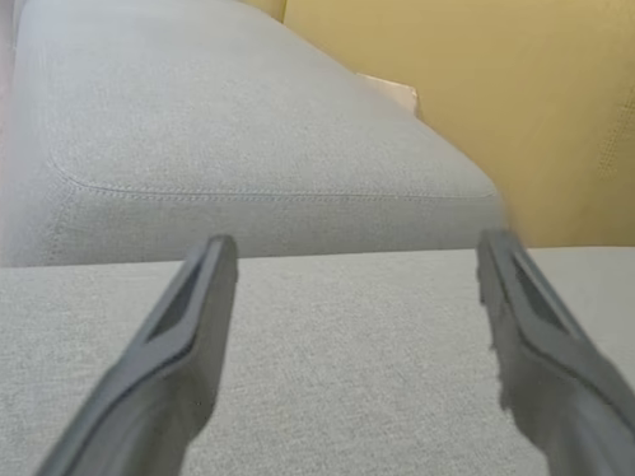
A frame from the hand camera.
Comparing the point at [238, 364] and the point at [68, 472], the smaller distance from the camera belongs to the point at [68, 472].
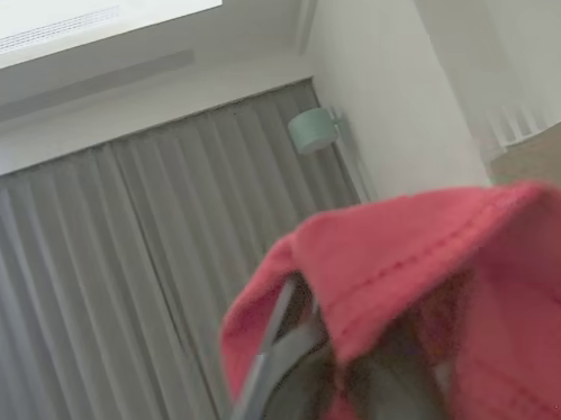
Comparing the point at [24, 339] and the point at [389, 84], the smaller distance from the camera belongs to the point at [389, 84].
